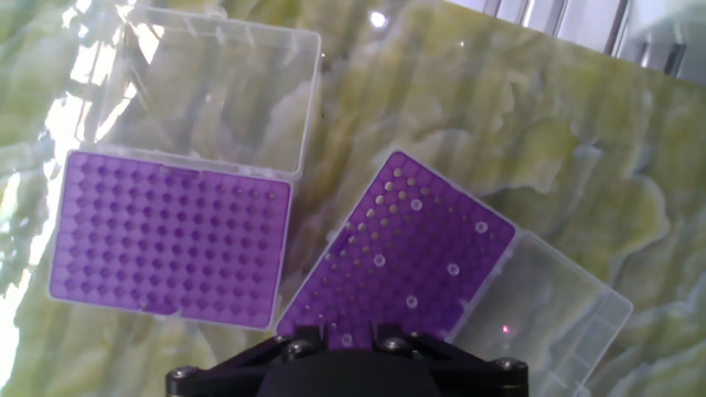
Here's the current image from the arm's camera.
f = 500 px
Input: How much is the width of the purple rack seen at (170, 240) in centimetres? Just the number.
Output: 7.9
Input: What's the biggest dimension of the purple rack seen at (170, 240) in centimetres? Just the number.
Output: 11.9
